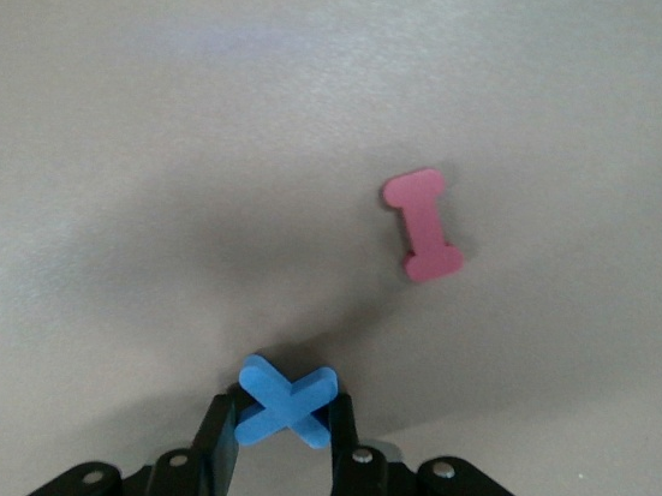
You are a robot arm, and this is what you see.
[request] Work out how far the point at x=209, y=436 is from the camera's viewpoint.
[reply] 130 millimetres.
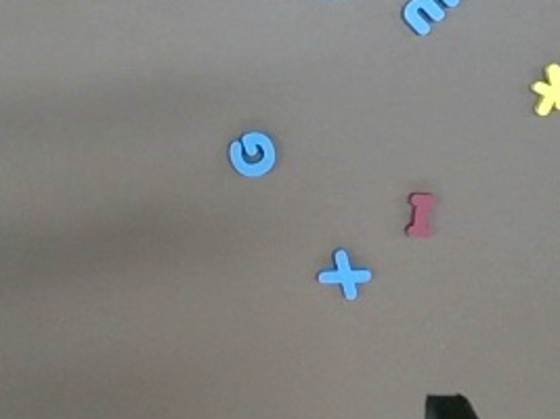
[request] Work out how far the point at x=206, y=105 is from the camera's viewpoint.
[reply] 572 millimetres.
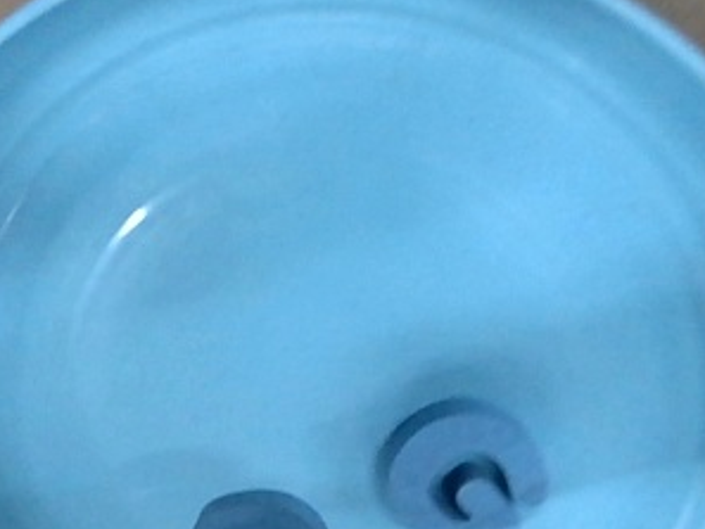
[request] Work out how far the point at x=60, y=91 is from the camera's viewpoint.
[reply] 175 millimetres.
